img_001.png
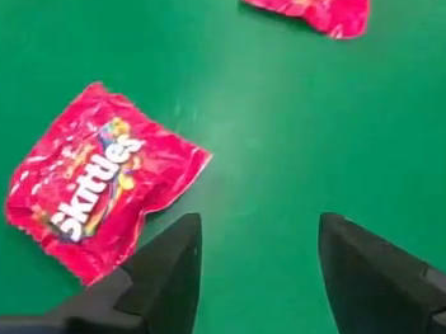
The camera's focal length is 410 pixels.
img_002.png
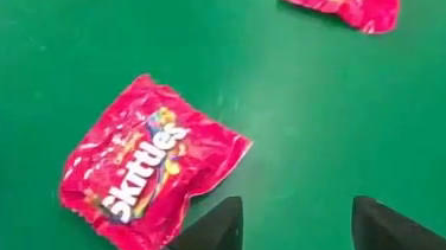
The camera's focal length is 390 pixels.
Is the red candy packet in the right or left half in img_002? left
